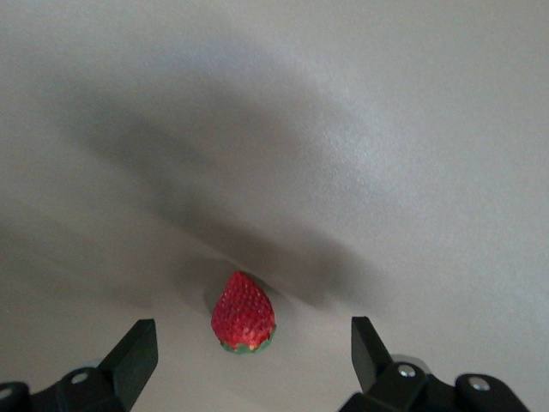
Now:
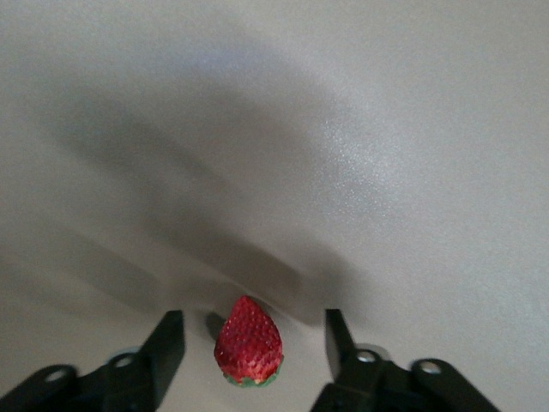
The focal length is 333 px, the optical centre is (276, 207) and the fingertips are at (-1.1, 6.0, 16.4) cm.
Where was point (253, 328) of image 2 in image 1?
[246, 299]
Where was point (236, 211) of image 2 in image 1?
[233, 197]
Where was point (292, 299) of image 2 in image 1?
[289, 279]
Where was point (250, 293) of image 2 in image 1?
[244, 269]
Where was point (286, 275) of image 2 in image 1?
[284, 259]
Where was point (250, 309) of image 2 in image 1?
[243, 282]
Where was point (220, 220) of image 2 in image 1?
[217, 204]
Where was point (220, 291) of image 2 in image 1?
[216, 267]
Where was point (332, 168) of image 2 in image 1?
[328, 161]
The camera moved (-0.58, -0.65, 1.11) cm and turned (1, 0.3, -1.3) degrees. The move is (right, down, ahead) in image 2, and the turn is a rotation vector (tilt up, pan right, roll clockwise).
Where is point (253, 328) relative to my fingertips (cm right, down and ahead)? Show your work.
Same point in image 1: (246, 299)
Lens distortion: small
Without the rotation = (246, 299) rotated by (-1, -0.3, 1.3) degrees = (242, 305)
Shift in y = 305 − 328 = -23 px
Pixels from centre = 305 − 207 = 98 px
Depth = (focal length × move down − pixels from centre × move ahead) / shift = (333 × (-0.65) − 98 × 1.11) / (-23) = (-216.45 − 108.78) / (-23) = -325.23 / (-23) = 14.1 cm
Right of the camera = (x − centre x) × depth / focal length = (253 − 276) × 14.1 / 333 = -1.0 cm
Down from the camera = (y − centre y) × depth / focal length = (328 − 207) × 14.1 / 333 = 5.1 cm
From the fingertips = (right, down, depth) − fingertips = (-1.0, 5.1, 14.1) − (-1.1, 6.0, 16.4) = (0.1, -0.9, -2.3) cm
Between the fingers? maybe
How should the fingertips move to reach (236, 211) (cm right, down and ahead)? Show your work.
Same point in image 1: (233, 197)
Lens distortion: small
Without the rotation = (233, 197) rotated by (-1, -0.3, 1.3) degrees = (231, 202)
Shift in y = 202 − 211 = -9 px, too small to triangulate
Depth by eye ≈ 14.8 cm
Right of the camera = (x − centre x) × depth / focal length = (236 − 276) × 14.8 / 333 = -1.8 cm
Down from the camera = (y − centre y) × depth / focal length = (211 − 207) × 14.8 / 333 = 0.2 cm
From the fingertips = (right, down, depth) − fingertips = (-1.8, 0.2, 14.8) − (-1.1, 6.0, 16.4) = (-0.7, -5.8, -1.6) cm
Between the fingers? no
